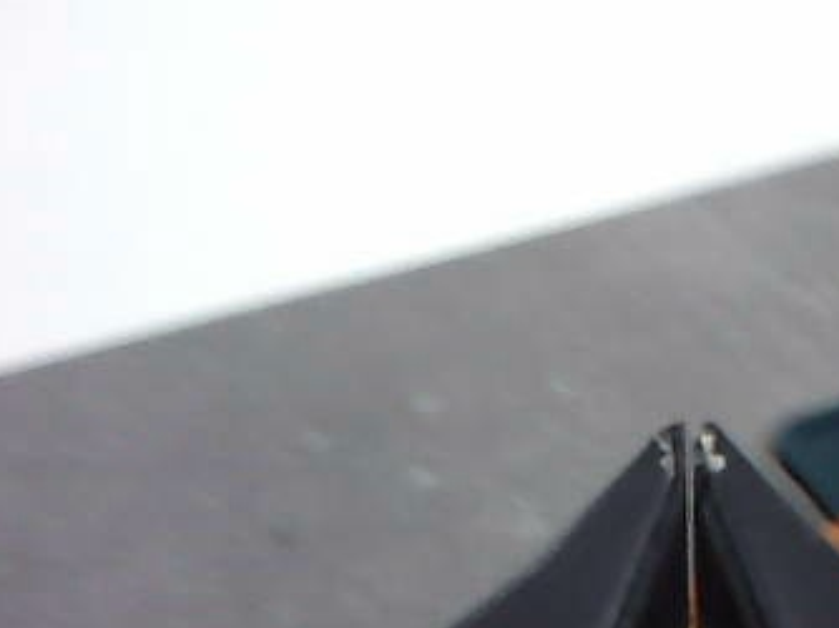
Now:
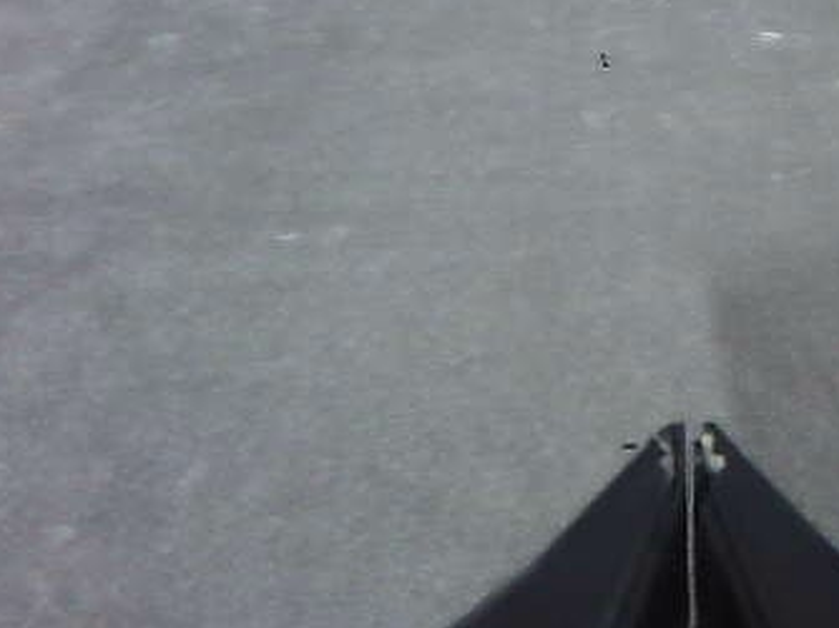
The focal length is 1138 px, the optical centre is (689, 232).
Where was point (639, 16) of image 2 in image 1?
[298, 467]
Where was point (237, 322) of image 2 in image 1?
out of view
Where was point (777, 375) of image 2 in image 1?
out of view
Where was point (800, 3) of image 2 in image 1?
[438, 427]
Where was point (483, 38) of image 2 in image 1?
[154, 522]
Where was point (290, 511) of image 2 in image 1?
out of view
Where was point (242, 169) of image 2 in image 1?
out of view
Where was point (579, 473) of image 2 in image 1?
out of view
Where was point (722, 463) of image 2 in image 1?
on the gripper
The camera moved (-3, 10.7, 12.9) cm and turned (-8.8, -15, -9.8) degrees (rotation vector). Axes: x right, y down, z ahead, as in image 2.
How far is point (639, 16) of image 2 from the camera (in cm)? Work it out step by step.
In image 1: (298, 467)
Lens distortion: small
With the camera's turn undone = (298, 467) rotated by (8.8, 15, 9.8) degrees = (596, 241)
Disparity in y = 241 - 16 = 225 px
Pixels from centre = 241 - 232 = 9 px
Depth = (focal length · move down - pixels from centre · move ahead) / disparity = (1138 · 10.7 - 9 · 12.9) / 225 = (12176.6 - 116.1) / 225 = 12060.5 / 225 = 53.6 cm
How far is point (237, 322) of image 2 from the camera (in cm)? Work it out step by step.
In image 1: out of view, so can't triangulate
Depth ≈ 35.2 cm
